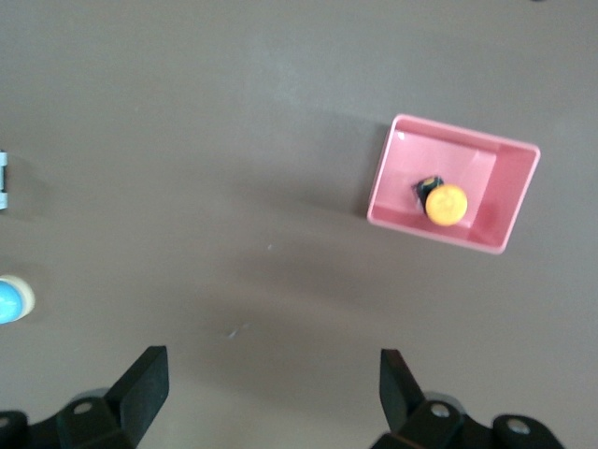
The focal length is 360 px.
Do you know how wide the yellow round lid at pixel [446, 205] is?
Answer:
39 mm
